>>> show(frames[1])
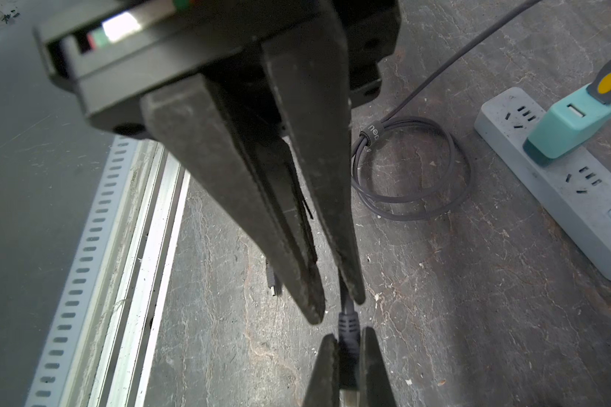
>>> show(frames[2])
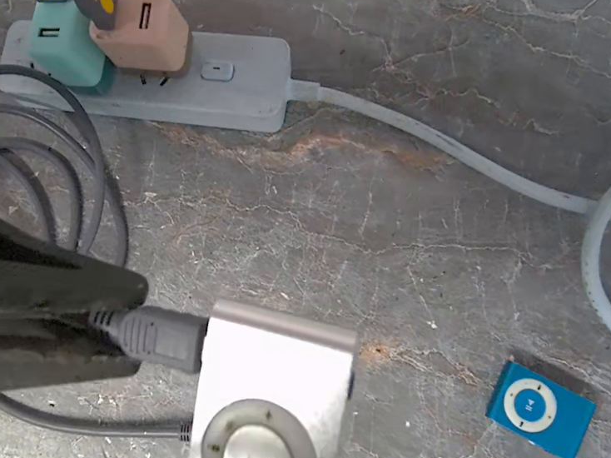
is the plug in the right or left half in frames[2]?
left
